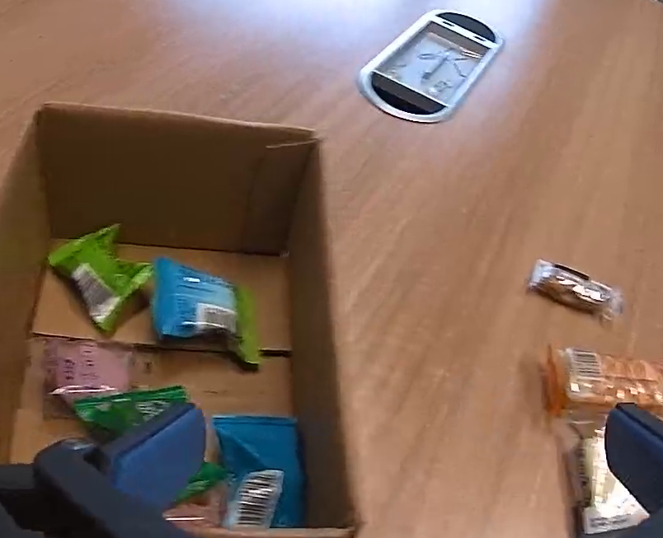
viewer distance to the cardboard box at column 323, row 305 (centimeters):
26.3
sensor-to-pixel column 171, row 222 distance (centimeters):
35.4
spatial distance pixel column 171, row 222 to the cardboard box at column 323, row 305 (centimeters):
13.6
